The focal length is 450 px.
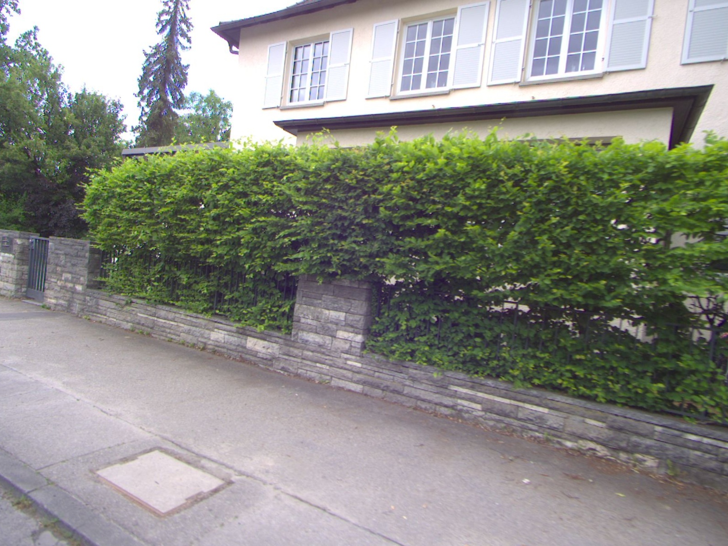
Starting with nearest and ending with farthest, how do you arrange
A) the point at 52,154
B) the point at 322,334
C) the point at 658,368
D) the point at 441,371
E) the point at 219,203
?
the point at 658,368
the point at 441,371
the point at 322,334
the point at 219,203
the point at 52,154

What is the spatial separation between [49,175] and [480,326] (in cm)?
2059

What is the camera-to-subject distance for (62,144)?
19798 millimetres

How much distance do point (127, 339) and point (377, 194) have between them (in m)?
4.52

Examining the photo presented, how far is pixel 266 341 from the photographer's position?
5925mm

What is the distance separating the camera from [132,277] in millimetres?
7817

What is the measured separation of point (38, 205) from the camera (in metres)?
19.5

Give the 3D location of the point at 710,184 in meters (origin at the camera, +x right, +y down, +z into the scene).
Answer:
(2.70, -0.66, 3.69)

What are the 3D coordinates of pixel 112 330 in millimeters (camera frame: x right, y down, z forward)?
(-4254, 927, 7325)

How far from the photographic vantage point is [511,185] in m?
4.24

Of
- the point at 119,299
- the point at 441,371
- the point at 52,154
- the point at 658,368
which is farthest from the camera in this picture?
the point at 52,154

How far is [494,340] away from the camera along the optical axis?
15.8ft

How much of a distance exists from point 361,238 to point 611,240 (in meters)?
2.44

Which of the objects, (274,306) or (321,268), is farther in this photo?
(274,306)

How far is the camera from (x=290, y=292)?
657cm

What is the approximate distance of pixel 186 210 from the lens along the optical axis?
6401mm

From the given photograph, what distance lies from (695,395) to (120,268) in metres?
8.34

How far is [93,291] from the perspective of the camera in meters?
7.95

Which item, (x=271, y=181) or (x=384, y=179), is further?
(x=271, y=181)

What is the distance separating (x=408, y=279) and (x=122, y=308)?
17.5 ft

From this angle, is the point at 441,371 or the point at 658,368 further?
the point at 441,371

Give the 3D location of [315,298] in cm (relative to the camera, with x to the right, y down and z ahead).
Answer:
(-61, 31, 563)

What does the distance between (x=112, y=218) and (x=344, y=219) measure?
461 cm
